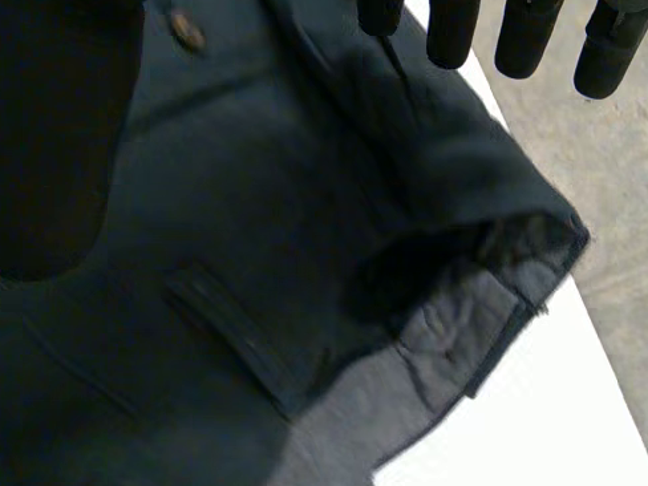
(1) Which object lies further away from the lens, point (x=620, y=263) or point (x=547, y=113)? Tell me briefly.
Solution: I'd go with point (x=547, y=113).
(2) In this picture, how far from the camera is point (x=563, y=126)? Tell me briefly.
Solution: It's roughly 623 millimetres from the lens.
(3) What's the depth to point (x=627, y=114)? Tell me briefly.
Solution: 566 millimetres from the camera.
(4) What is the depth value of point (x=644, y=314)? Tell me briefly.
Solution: Maybe 518 millimetres.
